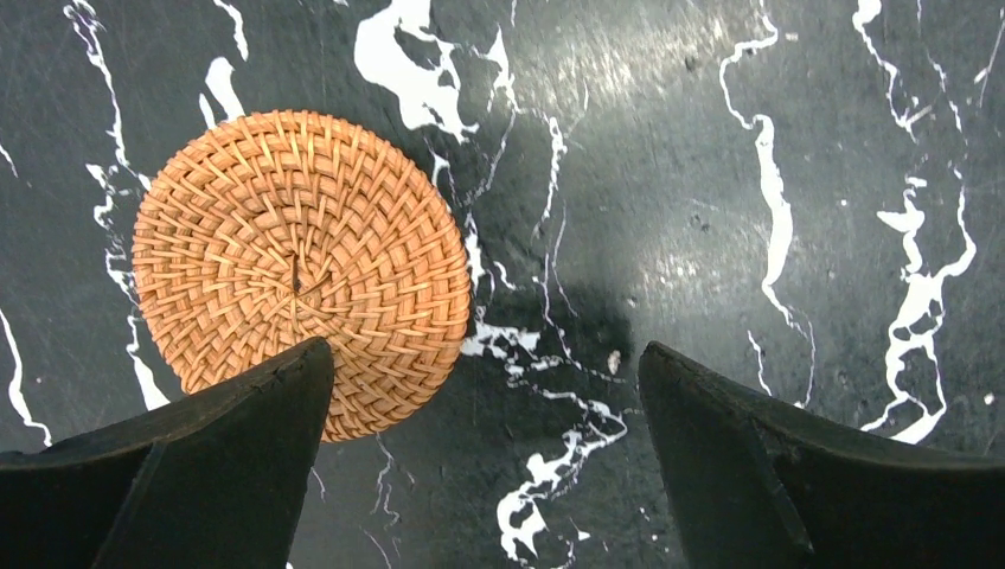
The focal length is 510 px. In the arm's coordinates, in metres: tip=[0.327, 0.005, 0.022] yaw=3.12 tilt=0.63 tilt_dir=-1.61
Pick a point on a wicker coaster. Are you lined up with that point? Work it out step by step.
Wicker coaster: pixel (298, 245)
Where the gripper would land if lowered straight down: (485, 340)
Gap right in the picture: about -0.051 m
Gap up in the picture: about 0.031 m
Picture right, in the arm's axes = (cos(yaw), sin(yaw)) = (cos(3.12), sin(3.12)) = (-1.000, 0.022)
Picture up, in the arm's axes = (-sin(yaw), cos(yaw)) = (-0.022, -1.000)
Move = gap right * picture right + gap up * picture up = -0.051 * (-1.000, 0.022) + 0.031 * (-0.022, -1.000) = (0.050, -0.032) m
Goal = tip + move = (0.327, 0.005) + (0.050, -0.032) = (0.377, -0.027) m
Distance to move = sqrt(0.050^2 + (-0.032)^2) = 0.059 m
Lined up (within 0.02 m)? 0.059 >= 0.02, so no
